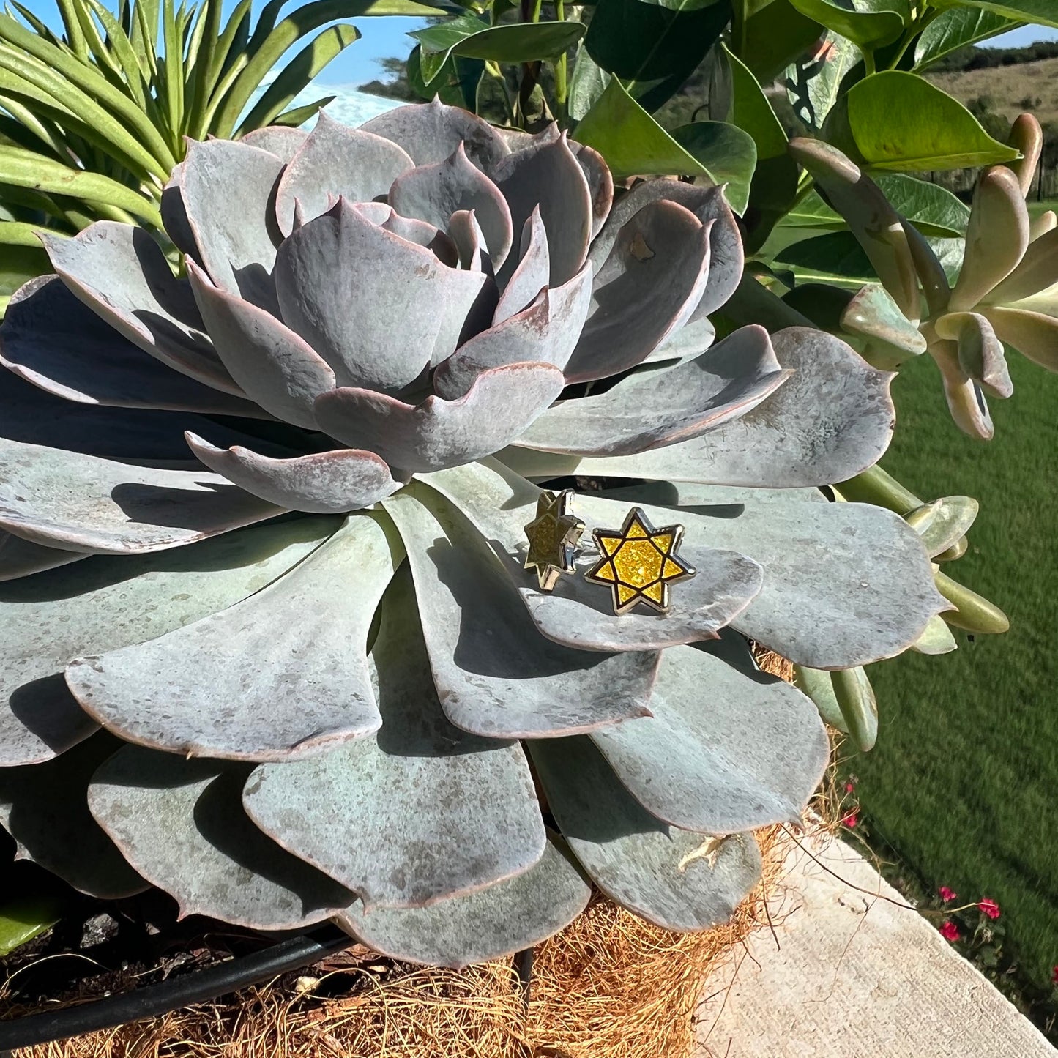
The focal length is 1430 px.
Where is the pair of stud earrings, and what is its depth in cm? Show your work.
Pixel: (618, 554)
Edges: (525, 527), (690, 578)
Size in the image = √((690 - 525)² + (578 - 527)²) = 173 px
Real size ≈ 2.6 cm
Depth = focal length · real size / size in the image = 1430 · 2.6 / 173 = 21.5 cm
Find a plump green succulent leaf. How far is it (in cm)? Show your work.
Pixel: (768, 428)
Edges: (523, 473), (889, 397)
Size in the image = √((889 - 523)² + (473 - 397)²) = 374 px
Real size ≈ 6.4 cm
Depth = focal length · real size / size in the image = 1430 · 6.4 / 374 = 24.5 cm
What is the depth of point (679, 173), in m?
0.25
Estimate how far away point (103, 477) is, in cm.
22.7
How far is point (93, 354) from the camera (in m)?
0.24
